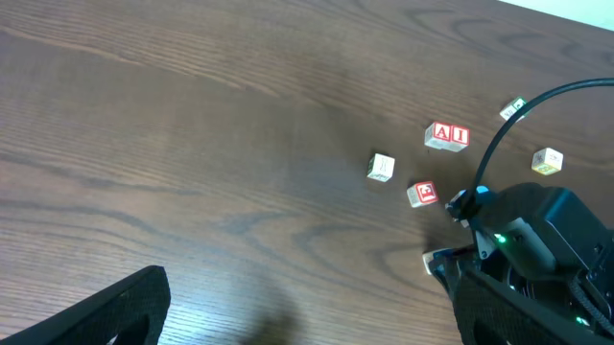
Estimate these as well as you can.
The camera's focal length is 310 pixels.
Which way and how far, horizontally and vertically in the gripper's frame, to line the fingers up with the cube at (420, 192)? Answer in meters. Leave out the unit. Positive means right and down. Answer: 0.162, 0.152
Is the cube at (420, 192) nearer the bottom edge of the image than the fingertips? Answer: no
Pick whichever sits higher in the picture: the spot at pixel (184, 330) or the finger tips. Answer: the finger tips
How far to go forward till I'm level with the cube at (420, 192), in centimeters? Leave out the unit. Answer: 32.4
